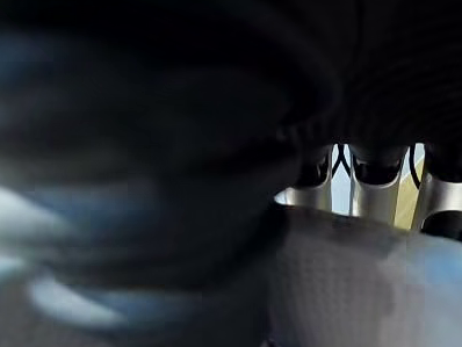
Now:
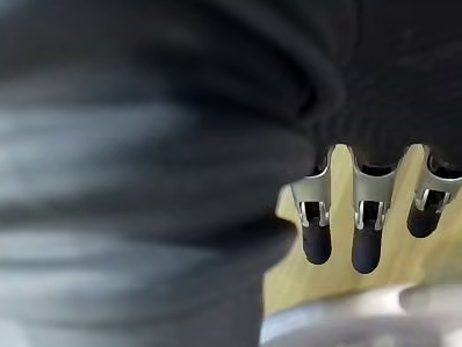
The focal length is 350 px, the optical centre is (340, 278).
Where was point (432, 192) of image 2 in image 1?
moved
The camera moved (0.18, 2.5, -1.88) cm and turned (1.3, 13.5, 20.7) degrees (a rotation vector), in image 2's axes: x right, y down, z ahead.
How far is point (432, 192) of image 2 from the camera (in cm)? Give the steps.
Match in image 1: it moved, so can't triangulate
Depth by eye ≈ 12.0 cm
